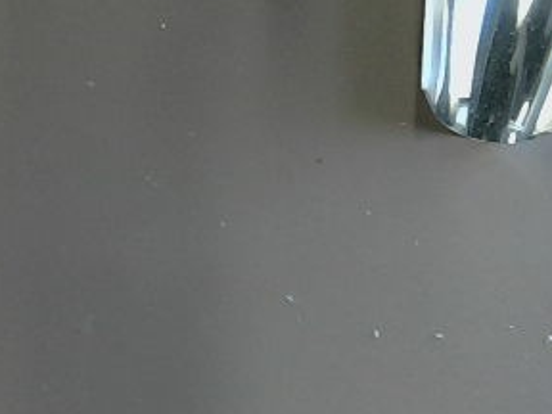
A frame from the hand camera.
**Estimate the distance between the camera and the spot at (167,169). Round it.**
42cm

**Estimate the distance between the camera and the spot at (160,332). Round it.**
41cm

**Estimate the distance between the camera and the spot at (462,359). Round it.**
41cm

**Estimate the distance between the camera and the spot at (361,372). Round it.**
41cm

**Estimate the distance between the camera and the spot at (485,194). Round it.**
41cm

